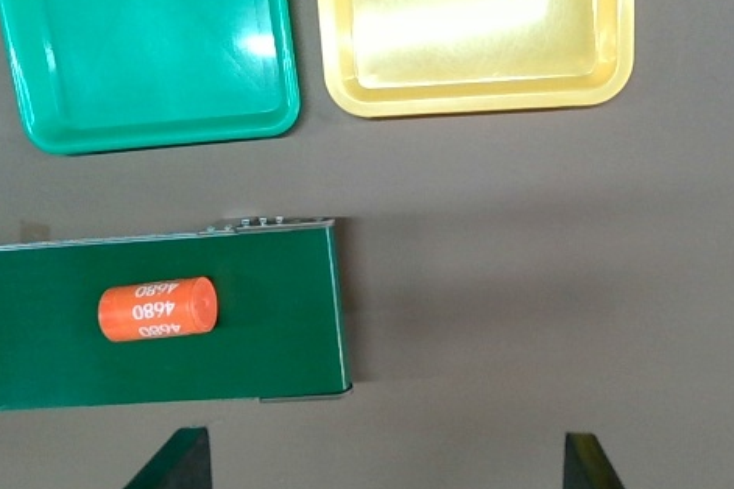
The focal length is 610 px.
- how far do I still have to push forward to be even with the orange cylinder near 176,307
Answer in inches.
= 12.9
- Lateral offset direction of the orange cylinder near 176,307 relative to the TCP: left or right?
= left
